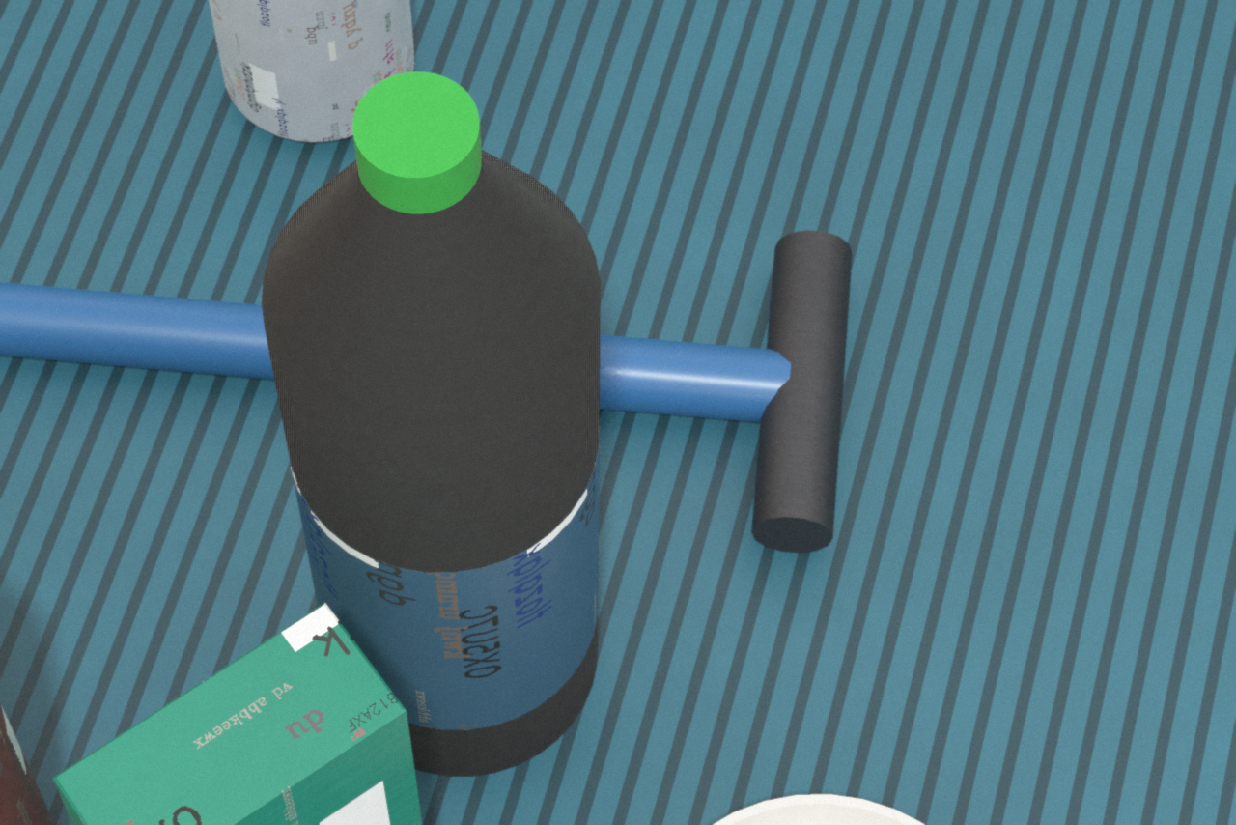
which one closer to camera, the surface at <32, 221> or the bottle located at <446, 425>?
bottle located at <446, 425>
How far are the bottle located at <446, 425> and the hammer located at <631, 368> from each other in mm? A rough figure will do.
255
Check whether the distance from the camera to the hammer located at <631, 368> is below 2100 millimetres. True or false?
true
How far is the surface at <132, 327> from me, looking through this camera in mm? A rough figure will do.
1010
How far is the surface at <69, 9> from the surface at <1023, 128> in mm? A rough figure will do.
351
